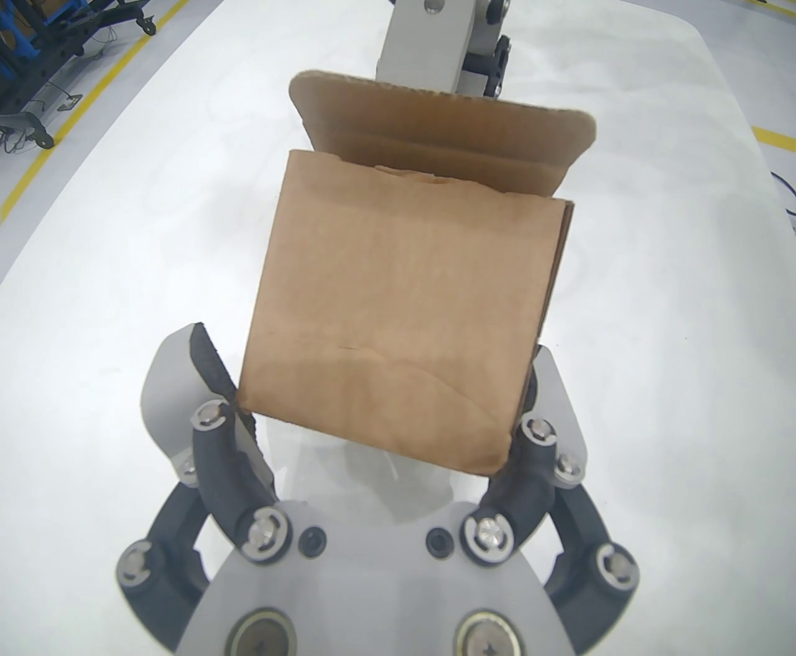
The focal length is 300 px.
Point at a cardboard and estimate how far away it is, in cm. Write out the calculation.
Location: (415, 246)
Opposite edges: (268, 249), (549, 296)
Span in the image = sqrt((549 - 268)^2 + (296 - 249)^2) = 285 px
Actual span ≈ 8.3 cm
Distance from the camera = focal length * actual span / span in the image = 300 * 8.3 / 285 = 8.7 cm
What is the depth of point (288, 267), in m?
0.09
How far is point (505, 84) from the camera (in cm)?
25.7
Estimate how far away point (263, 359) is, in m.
0.09
